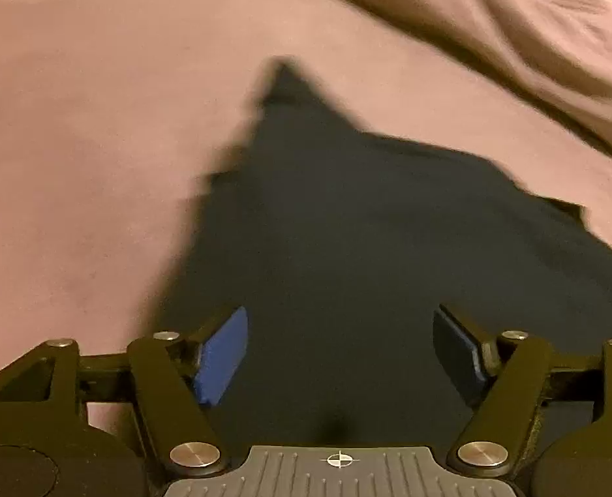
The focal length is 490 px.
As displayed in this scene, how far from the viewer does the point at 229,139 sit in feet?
1.343

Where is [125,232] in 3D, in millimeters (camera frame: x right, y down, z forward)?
(-120, -9, 313)

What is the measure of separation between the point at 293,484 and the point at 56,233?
0.925 ft

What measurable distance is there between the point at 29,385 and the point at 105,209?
254 millimetres

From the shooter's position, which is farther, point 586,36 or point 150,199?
point 586,36

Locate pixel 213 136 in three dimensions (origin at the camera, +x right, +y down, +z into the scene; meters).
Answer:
(-0.079, -0.093, 0.405)

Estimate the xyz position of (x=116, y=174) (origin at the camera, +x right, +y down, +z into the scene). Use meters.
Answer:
(-0.139, -0.051, 0.339)

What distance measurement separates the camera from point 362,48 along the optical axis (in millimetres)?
610

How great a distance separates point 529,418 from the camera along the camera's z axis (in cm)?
7.1

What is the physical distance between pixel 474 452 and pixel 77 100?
39.8cm

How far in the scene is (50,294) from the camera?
0.266m

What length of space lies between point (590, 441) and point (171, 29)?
52.8 cm

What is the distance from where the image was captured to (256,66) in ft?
1.619

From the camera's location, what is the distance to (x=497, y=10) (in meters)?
0.653

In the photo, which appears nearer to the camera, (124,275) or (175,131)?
(124,275)

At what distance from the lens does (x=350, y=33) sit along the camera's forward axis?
62.6cm

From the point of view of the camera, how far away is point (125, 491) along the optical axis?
0.057m

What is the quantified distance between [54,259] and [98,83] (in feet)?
0.611

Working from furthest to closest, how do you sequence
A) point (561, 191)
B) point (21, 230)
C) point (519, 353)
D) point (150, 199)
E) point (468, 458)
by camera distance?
1. point (561, 191)
2. point (150, 199)
3. point (21, 230)
4. point (519, 353)
5. point (468, 458)

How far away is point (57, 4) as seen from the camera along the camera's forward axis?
43.2cm

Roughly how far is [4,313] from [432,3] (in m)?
0.664

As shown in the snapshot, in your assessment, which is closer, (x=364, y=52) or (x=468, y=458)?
(x=468, y=458)

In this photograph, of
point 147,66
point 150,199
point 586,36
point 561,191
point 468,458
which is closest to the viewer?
point 468,458
